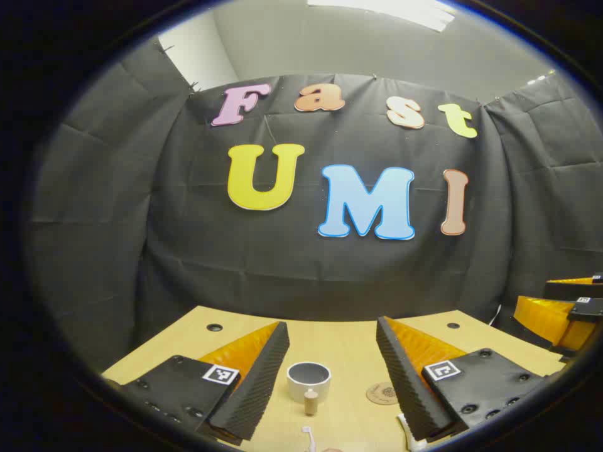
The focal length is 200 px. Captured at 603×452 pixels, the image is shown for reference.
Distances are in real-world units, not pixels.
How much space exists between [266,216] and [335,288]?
435 mm

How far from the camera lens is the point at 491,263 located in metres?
0.673

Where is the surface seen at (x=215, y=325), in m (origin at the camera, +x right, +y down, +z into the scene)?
(-0.321, 0.397, 0.595)

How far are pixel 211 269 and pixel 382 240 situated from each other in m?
0.755

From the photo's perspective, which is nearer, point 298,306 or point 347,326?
point 347,326

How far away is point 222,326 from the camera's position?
598mm

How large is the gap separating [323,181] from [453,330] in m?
0.866

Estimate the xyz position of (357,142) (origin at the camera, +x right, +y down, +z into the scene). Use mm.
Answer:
(239, -423, 799)

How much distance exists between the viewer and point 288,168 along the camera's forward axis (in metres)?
0.813

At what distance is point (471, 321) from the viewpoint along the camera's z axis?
52.1cm

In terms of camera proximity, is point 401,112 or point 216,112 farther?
point 216,112

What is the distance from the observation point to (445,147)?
73.1 centimetres

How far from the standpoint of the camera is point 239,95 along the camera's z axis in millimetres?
877

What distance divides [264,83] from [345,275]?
4.053 feet

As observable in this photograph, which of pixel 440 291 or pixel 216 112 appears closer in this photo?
pixel 440 291

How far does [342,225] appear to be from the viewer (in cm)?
78.2

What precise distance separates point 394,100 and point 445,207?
2.215ft

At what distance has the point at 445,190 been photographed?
2.387ft

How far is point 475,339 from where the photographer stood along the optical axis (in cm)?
38.4

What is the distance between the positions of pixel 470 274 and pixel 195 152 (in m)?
1.540

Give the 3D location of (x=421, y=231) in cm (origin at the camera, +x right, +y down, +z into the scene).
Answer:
(50.5, 2.6, 74.0)
